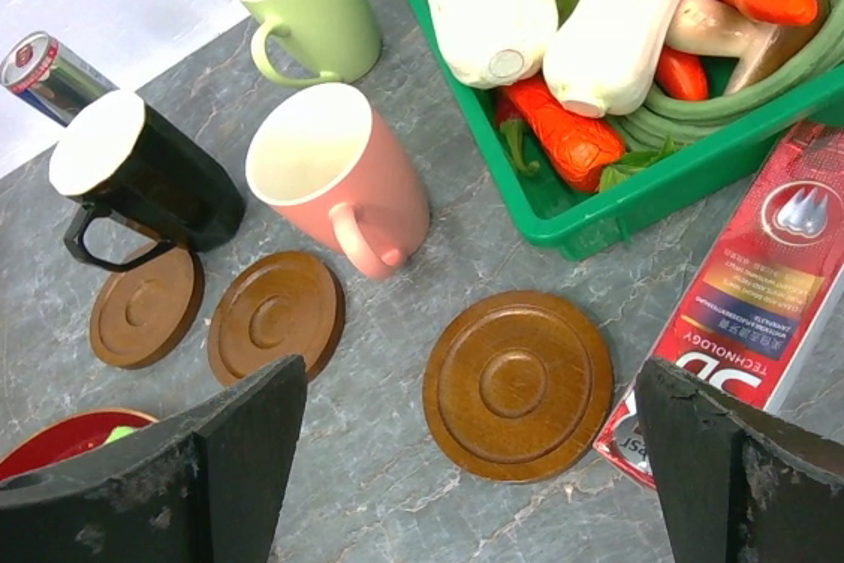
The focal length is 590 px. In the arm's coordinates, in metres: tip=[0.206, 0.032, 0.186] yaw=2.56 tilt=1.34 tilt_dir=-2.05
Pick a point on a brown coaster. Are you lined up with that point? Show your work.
Brown coaster: at (517, 390)
Where the gripper would land if it went straight down: (601, 473)
Error right in the image ≈ -0.042 m
Error up in the image ≈ 0.047 m
Image right, in the arm's axes = (cos(yaw), sin(yaw)) = (cos(2.56), sin(2.56)) = (-0.836, 0.549)
Image up, in the arm's axes = (-sin(yaw), cos(yaw)) = (-0.549, -0.836)
Move = error right × image right + error up × image up = -0.042 × (-0.836, 0.549) + 0.047 × (-0.549, -0.836) = (0.009, -0.062) m
New position = tip + move = (0.206, 0.032) + (0.009, -0.062) = (0.215, -0.030) m
Distance to move = √(0.009² + (-0.062)²) = 0.063 m
Lined up (within 0.02 m)? 0.063 ≥ 0.02, so no
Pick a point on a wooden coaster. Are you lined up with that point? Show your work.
Wooden coaster: at (147, 304)
Where the gripper would land if it went straight down: (601, 473)
Error right in the image ≈ -0.348 m
Error up in the image ≈ 0.153 m
Image right, in the arm's axes = (cos(yaw), sin(yaw)) = (cos(2.56), sin(2.56)) = (-0.836, 0.549)
Image up, in the arm's axes = (-sin(yaw), cos(yaw)) = (-0.549, -0.836)
Move = error right × image right + error up × image up = -0.348 × (-0.836, 0.549) + 0.153 × (-0.549, -0.836) = (0.207, -0.319) m
New position = tip + move = (0.206, 0.032) + (0.207, -0.319) = (0.413, -0.287) m
Distance to move = √(0.207² + (-0.319)²) = 0.380 m
Lined up (within 0.02 m)? 0.380 ≥ 0.02, so no
